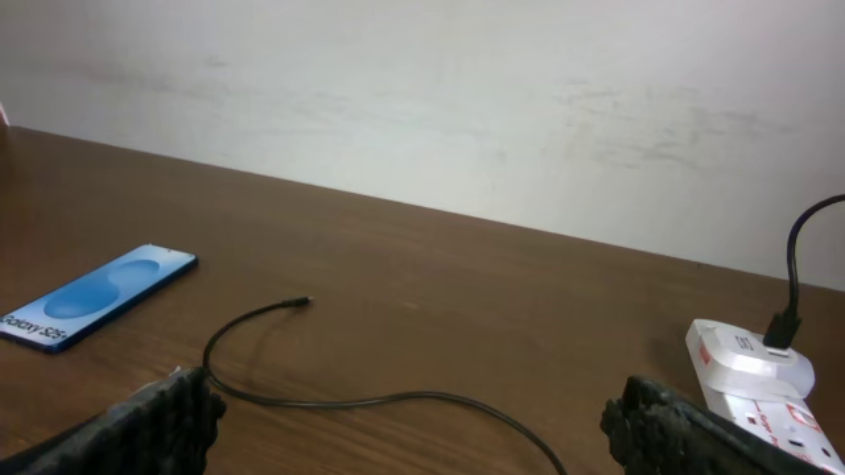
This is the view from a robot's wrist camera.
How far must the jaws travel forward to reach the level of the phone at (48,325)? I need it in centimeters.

21.6 centimeters

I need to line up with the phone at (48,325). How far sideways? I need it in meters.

0.309 meters to the left

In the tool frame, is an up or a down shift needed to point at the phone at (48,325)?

down

